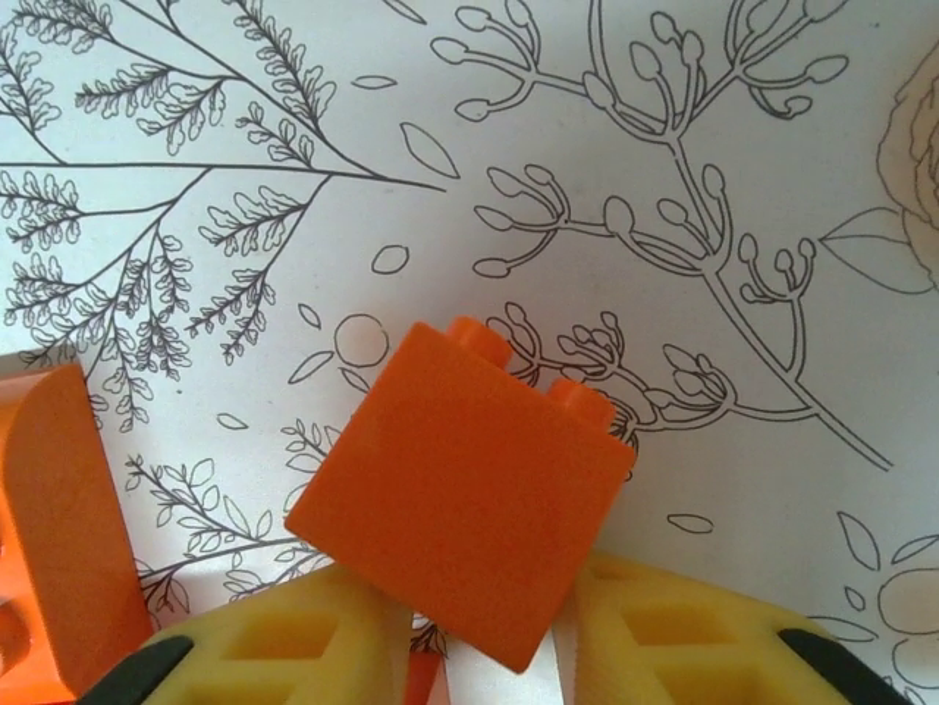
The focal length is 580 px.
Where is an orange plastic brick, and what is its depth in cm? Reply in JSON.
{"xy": [464, 491], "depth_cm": 6.9}
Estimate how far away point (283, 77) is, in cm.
8.7
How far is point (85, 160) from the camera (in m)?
0.094
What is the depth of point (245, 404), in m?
0.097
